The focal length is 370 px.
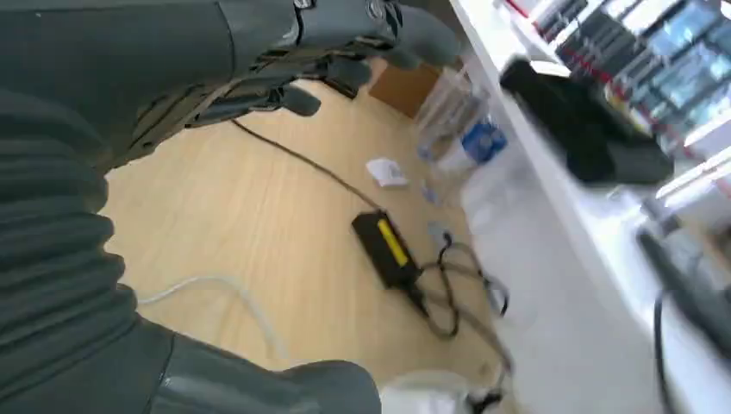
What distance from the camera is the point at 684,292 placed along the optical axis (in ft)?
0.86

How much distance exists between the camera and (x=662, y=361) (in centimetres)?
22.0

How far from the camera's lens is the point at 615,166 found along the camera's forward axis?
0.32 m

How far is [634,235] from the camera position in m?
0.31

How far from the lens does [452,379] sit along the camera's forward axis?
45.3 centimetres

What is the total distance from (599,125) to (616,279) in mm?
168

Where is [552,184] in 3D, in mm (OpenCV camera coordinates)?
(168, -23, 340)

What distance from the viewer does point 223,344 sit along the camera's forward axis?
31.6cm

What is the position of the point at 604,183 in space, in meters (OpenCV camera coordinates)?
(0.210, -0.023, 0.331)

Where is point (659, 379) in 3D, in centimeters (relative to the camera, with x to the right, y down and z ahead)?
(17.3, 10.3, 22.0)

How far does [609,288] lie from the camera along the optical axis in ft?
0.86

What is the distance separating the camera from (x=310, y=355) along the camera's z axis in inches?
14.14

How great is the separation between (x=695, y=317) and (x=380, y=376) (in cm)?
27.6

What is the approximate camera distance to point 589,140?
339 millimetres
